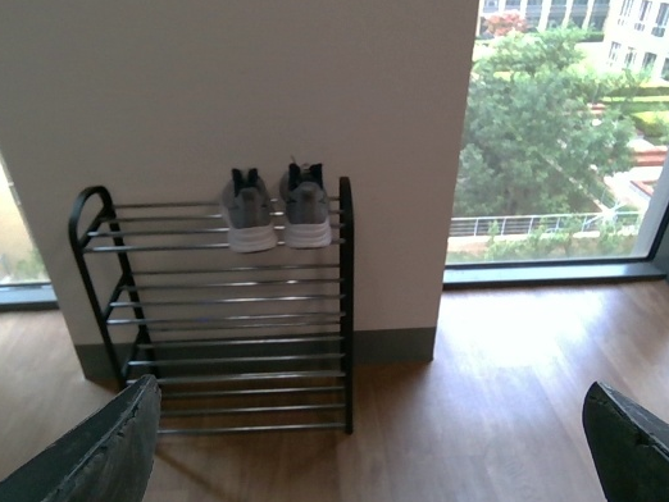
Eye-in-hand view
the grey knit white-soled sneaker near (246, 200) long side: 13.3 cm.
